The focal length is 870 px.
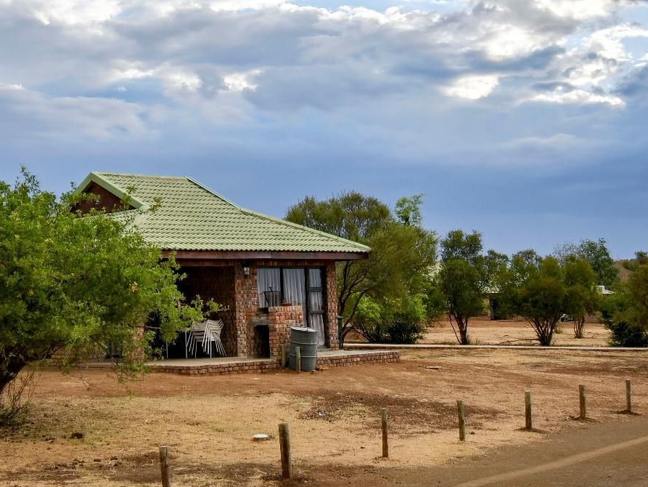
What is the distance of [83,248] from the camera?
14470 millimetres

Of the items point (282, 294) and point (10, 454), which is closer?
point (10, 454)

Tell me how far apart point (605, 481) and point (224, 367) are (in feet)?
40.0

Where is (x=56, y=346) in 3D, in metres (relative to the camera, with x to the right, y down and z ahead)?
(-4.46, 1.71, 14.35)

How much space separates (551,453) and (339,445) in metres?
3.64

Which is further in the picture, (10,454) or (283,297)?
(283,297)

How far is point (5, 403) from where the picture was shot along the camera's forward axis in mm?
16931

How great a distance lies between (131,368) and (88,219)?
8.79ft

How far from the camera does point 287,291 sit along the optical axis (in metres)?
27.8

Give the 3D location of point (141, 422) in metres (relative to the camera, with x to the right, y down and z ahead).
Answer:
(-3.40, 3.32, 16.18)

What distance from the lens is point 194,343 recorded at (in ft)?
82.9

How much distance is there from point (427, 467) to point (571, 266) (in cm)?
3907

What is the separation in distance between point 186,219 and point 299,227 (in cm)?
481

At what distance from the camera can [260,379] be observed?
22414 mm

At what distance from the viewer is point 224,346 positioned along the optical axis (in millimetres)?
25884

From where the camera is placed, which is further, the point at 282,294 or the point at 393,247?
the point at 393,247

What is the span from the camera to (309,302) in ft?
93.8

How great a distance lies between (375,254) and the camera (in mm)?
37647

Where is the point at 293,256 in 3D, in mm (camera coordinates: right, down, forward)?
(-962, 389, 27061)

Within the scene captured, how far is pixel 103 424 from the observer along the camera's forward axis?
1582 cm

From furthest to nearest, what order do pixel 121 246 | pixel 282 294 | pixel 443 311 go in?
pixel 443 311
pixel 282 294
pixel 121 246

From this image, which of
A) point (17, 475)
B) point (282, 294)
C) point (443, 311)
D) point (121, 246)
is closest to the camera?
point (17, 475)

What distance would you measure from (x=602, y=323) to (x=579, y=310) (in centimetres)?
650
